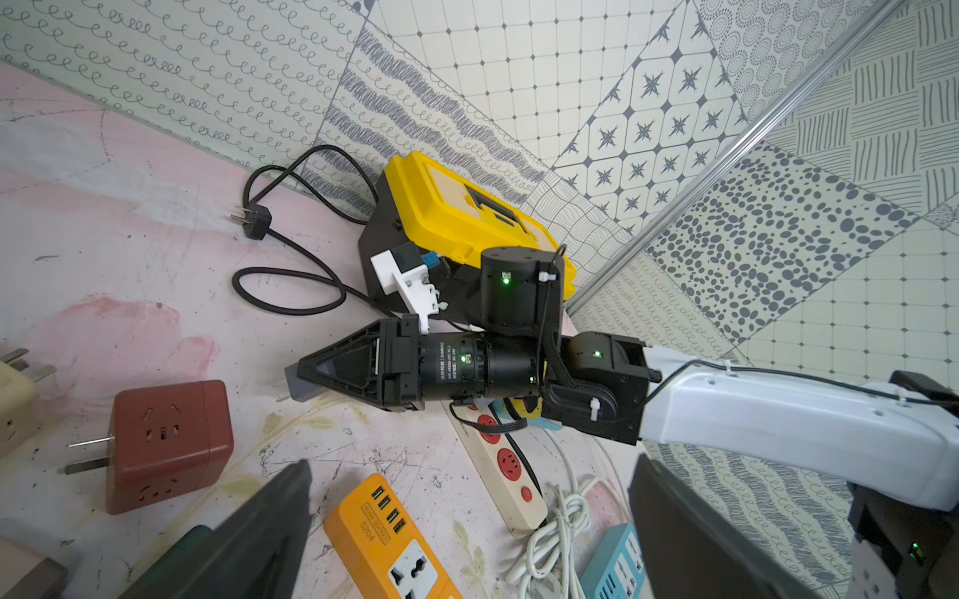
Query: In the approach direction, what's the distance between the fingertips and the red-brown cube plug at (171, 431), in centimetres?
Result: Roughly 9.1 centimetres ahead of the tips.
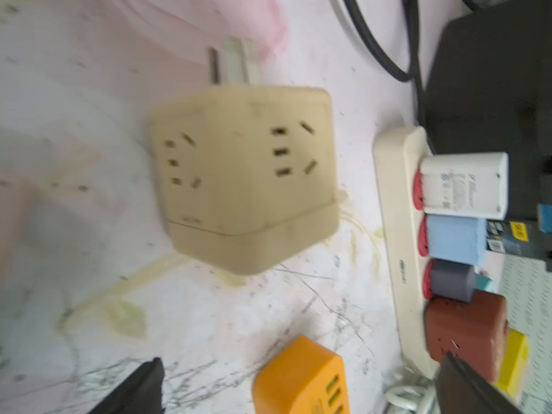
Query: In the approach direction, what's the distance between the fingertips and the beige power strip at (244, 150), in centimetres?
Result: Roughly 2.9 centimetres ahead of the tips.
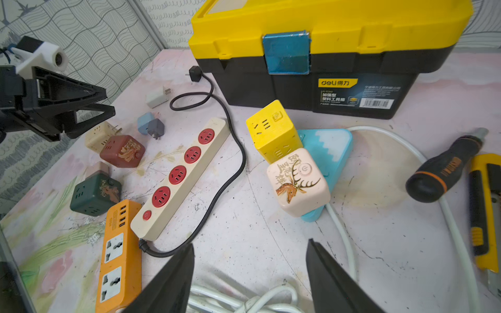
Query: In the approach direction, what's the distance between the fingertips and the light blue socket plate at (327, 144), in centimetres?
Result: Roughly 17.6 centimetres ahead of the tips.
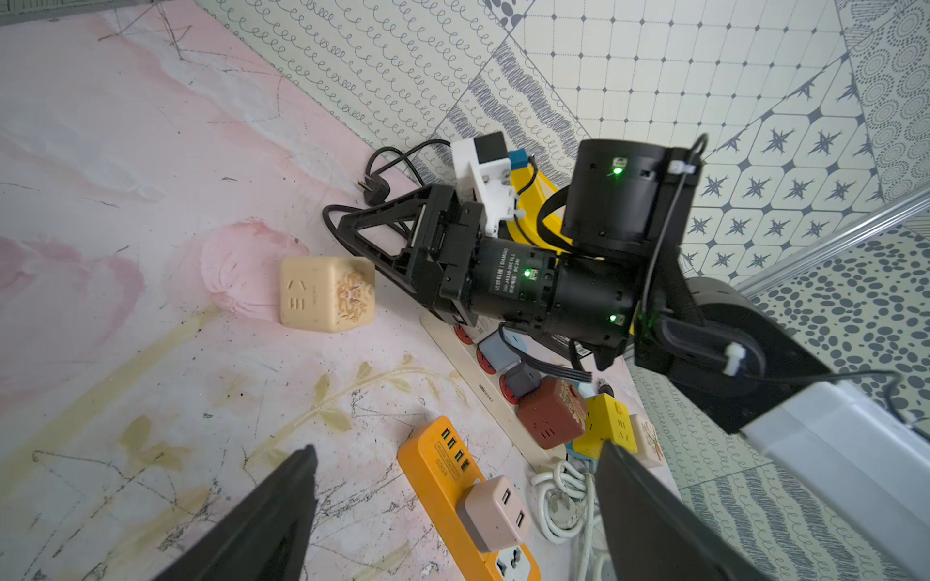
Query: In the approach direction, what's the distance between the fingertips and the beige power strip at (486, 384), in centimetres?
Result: Roughly 24.1 centimetres ahead of the tips.
